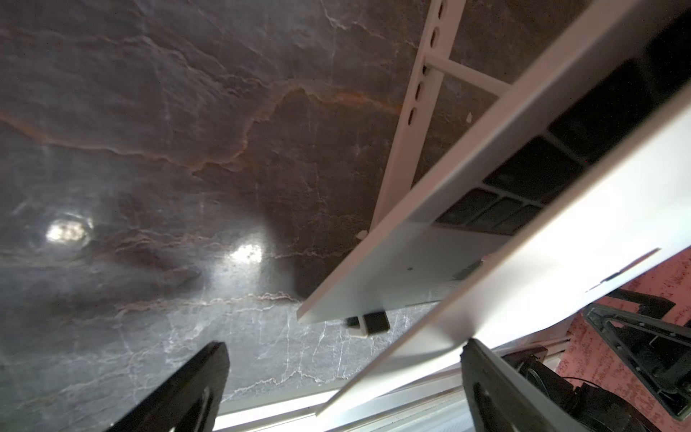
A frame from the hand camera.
The point at (159, 126) has a depth from the camera of 0.092 m.
Of the point at (387, 162) and the point at (185, 73), the one with the larger depth is the point at (387, 162).
The camera is separated from the point at (463, 43) by 0.156 m.
The camera is separated from the point at (291, 149) by 0.119 m.
The camera's distance to the point at (504, 30) is greater than its distance to the point at (118, 271) by 0.074 m.
